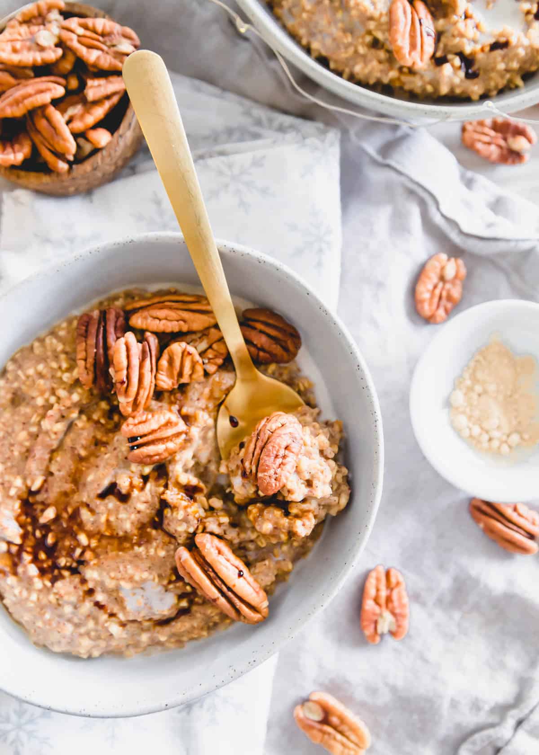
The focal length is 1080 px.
Width-wise, the whole pecan seen at (223,579) comes in at 0.7 inches.
The real-world length of the whole pecan seen at (223,579) comes to approximately 1.6 inches.
Physically, the small white dish seen at (442,385) is about 3.1 inches in length.
Checking the small white dish seen at (442,385) against the gold spoon seen at (201,246), the farther from the camera turns out to be the small white dish.
Seen from the camera, the whole pecan seen at (223,579) lies at a depth of 15.1 inches.
